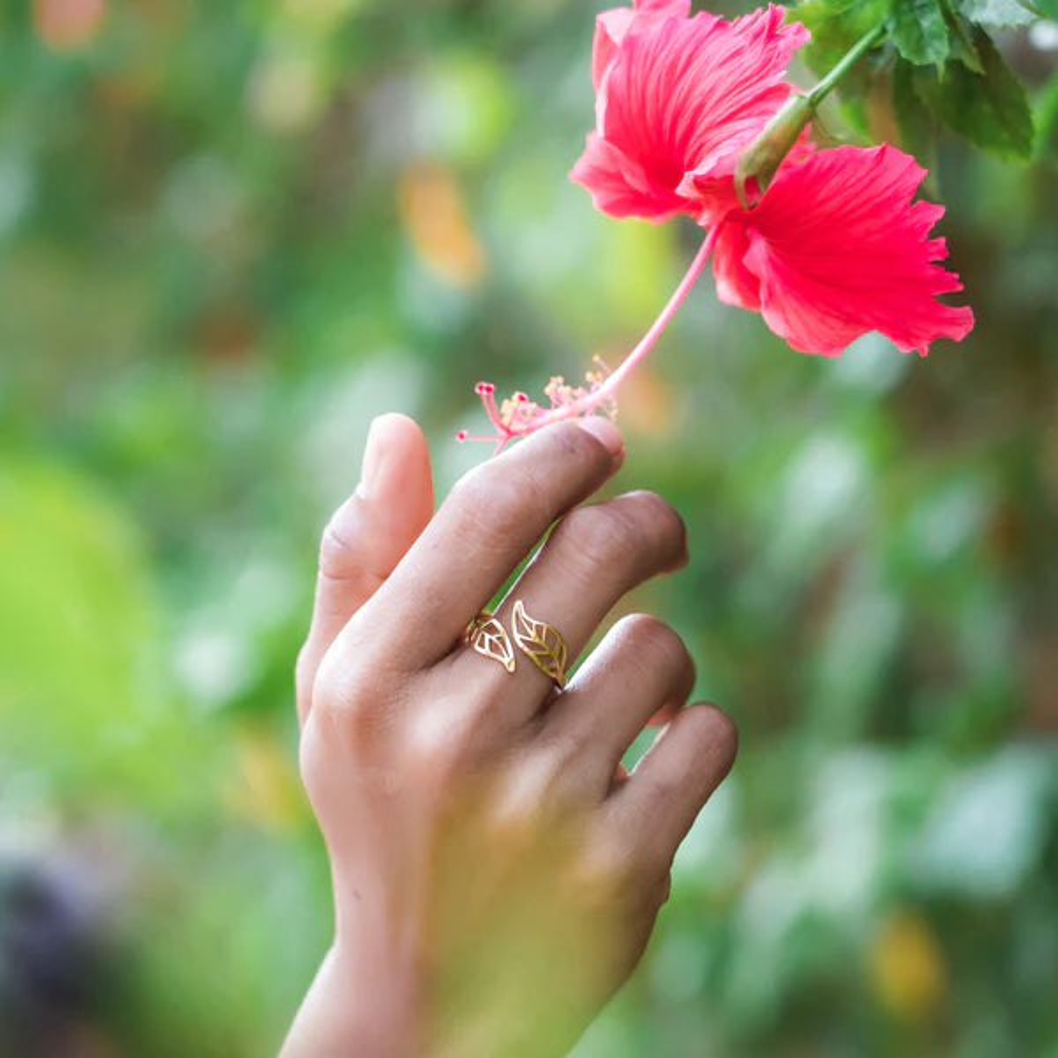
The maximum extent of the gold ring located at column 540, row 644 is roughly 1.9 centimeters.
